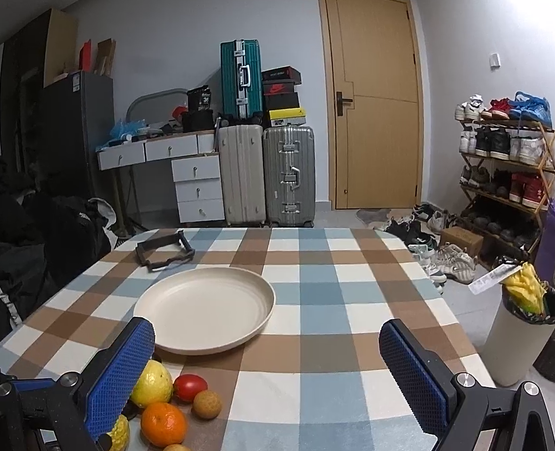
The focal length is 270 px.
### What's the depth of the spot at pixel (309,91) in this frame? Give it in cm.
~216 cm.

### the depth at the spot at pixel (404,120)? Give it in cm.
~223 cm.

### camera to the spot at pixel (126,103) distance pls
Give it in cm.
~211 cm.

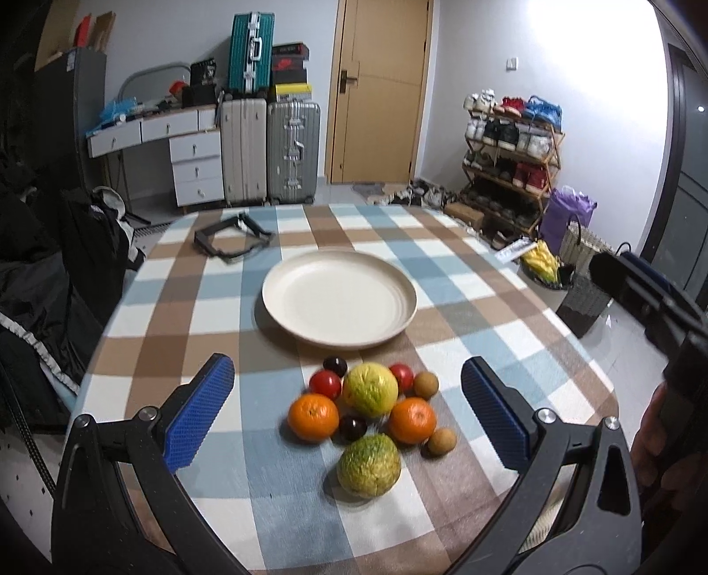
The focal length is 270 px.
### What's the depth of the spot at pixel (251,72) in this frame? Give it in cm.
~128 cm.

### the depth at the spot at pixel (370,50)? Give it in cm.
~176 cm.

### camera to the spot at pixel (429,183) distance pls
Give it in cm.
~253 cm.

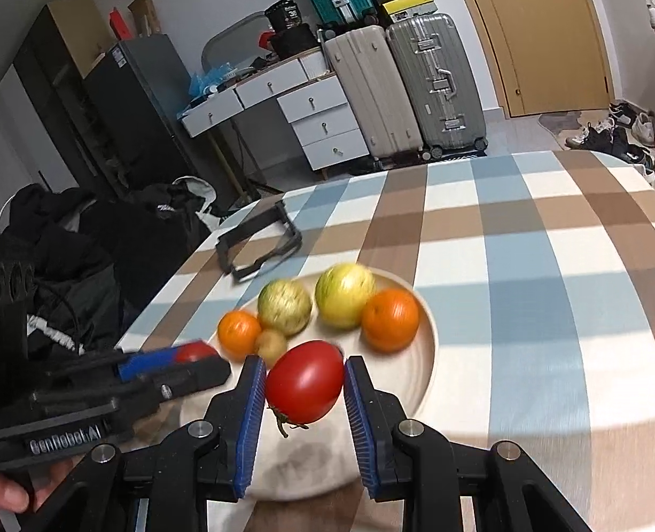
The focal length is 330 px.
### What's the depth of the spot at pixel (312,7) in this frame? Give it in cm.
~137 cm.

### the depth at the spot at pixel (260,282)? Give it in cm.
~38 cm.

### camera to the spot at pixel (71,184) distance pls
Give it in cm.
~232 cm.

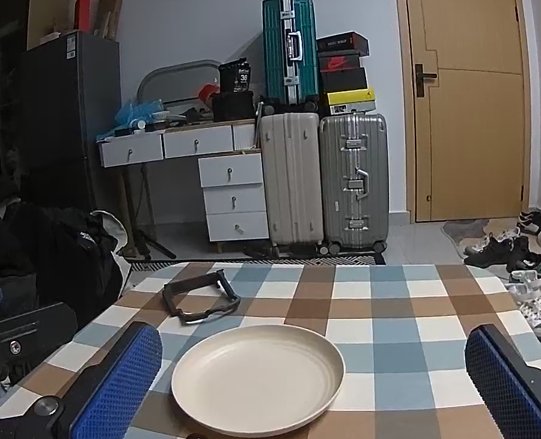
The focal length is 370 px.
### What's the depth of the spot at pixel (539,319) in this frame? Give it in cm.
~101 cm.

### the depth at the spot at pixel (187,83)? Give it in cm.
~232 cm.

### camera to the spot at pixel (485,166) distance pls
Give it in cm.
~222 cm.

